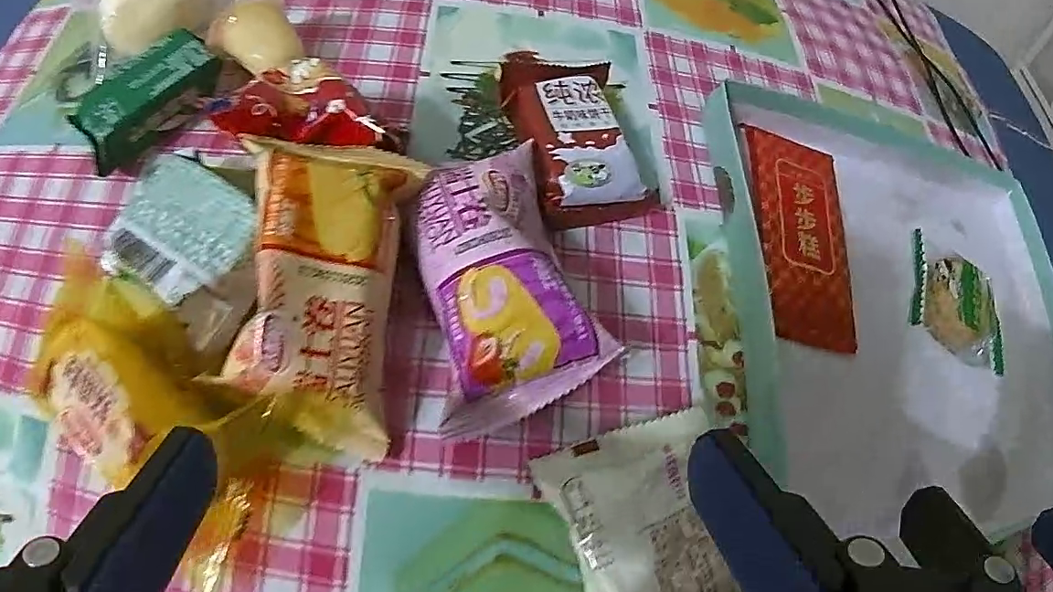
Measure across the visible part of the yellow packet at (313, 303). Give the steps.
True size ≈ 8.9 cm
Endpoints: (296, 418), (336, 148)
Size in pixels = √((336 - 296)² + (418 - 148)²) = 273 px
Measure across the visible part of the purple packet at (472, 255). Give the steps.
True size ≈ 9.2 cm
Endpoints: (435, 170), (539, 409)
Size in pixels = √((539 - 435)² + (409 - 170)²) = 261 px
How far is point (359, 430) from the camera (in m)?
0.179
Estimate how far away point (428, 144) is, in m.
0.250
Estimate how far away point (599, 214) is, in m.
0.224
